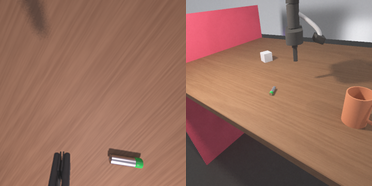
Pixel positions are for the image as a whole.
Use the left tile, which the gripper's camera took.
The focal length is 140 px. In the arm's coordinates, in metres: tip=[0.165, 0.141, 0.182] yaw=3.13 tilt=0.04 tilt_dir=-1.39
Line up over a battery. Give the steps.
Battery: at (125, 160)
Spot straight below the gripper: (70, 103)
Gap right in the picture ≈ 0.083 m
Gap up in the picture ≈ -0.089 m
Picture right, in the arm's axes = (cos(yaw), sin(yaw)) = (cos(3.13), sin(3.13)) = (-1.000, 0.012)
Picture up, in the arm's axes = (-sin(yaw), cos(yaw)) = (-0.012, -1.000)
Move = gap right · picture right + gap up · picture up = 0.083 · (-1.000, 0.012) + (-0.089) · (-0.012, -1.000) = (-0.082, 0.090) m
Goal = tip + move = (0.165, 0.141) + (-0.082, 0.090) = (0.083, 0.231) m
Distance to move = √((-0.082)² + 0.090²) = 0.122 m
Lined up to begin with (within 0.02 m)? 0.122 ≥ 0.02, so no
